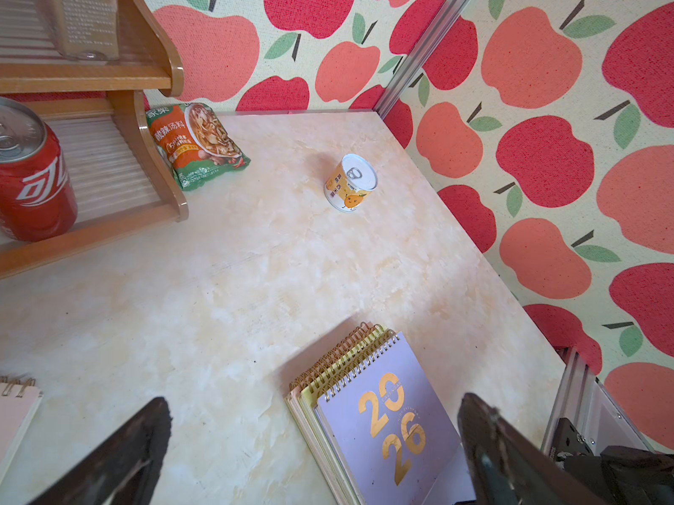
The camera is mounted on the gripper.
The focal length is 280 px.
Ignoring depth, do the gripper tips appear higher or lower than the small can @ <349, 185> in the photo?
lower

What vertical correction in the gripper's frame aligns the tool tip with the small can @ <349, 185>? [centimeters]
3.7 cm down

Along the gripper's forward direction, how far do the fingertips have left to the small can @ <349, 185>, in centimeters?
39.7 cm

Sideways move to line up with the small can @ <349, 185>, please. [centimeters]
6.6 cm to the right

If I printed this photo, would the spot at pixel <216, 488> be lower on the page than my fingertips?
yes

